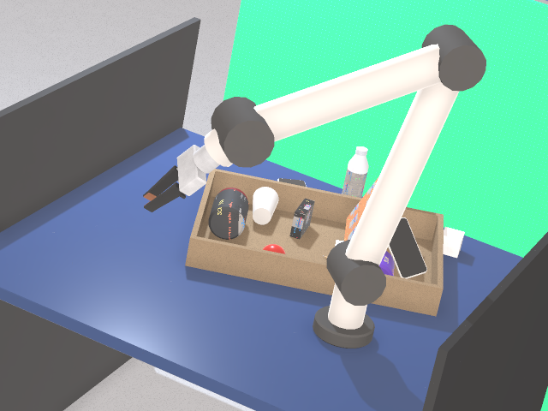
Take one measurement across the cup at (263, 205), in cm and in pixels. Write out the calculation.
Real size: about 5.7 cm
Opposite edges: (252, 202), (274, 209)
Apparent size = sqrt((274 - 252)^2 + (209 - 202)^2) = 23 px
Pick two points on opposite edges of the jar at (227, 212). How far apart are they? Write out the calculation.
Real size: about 8.5 cm
Opposite edges: (212, 209), (246, 217)
Apparent size = sqrt((246 - 212)^2 + (217 - 209)^2) = 35 px
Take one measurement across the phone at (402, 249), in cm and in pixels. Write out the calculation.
Real size: about 6.6 cm
Opposite edges: (391, 254), (416, 244)
Apparent size = sqrt((416 - 391)^2 + (254 - 244)^2) = 27 px
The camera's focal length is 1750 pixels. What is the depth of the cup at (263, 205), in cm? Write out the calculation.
Distance from the camera = focal length * real size / apparent size = 1750 * 5.7 / 23 = 433.7 cm
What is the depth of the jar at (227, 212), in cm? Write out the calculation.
Distance from the camera = focal length * real size / apparent size = 1750 * 8.5 / 35 = 425.0 cm
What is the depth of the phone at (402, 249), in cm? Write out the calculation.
Distance from the camera = focal length * real size / apparent size = 1750 * 6.6 / 27 = 427.8 cm
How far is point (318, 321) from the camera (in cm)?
390.1
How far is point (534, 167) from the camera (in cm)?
467.5
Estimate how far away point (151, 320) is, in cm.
384.2
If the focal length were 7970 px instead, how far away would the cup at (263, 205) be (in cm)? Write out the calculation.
Distance from the camera = focal length * real size / apparent size = 7970 * 5.7 / 23 = 1975.2 cm
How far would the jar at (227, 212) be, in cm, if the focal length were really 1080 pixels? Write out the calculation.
Distance from the camera = focal length * real size / apparent size = 1080 * 8.5 / 35 = 262.3 cm
